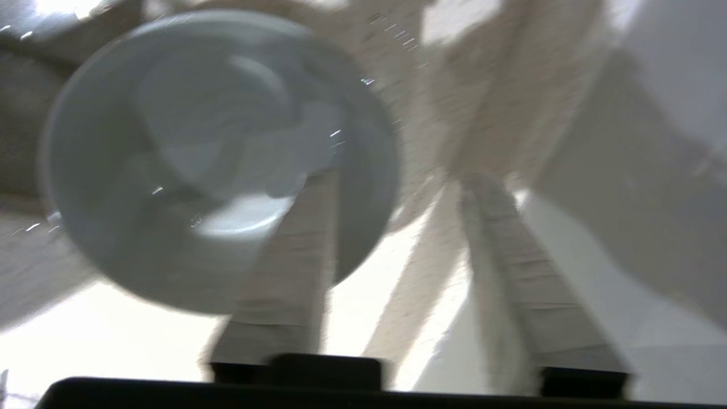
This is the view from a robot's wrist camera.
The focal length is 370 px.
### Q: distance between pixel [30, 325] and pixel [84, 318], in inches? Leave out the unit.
0.9

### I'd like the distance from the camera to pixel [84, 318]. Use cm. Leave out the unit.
19.6

